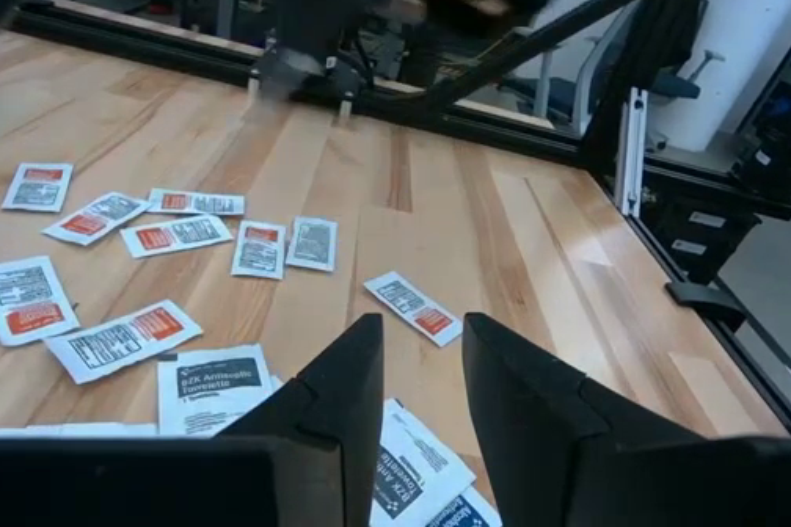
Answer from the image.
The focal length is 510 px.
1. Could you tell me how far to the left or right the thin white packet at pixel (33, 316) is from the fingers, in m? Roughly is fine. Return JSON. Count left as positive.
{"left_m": 0.18}
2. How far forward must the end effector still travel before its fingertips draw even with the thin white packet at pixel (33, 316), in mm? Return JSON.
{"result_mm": 120}
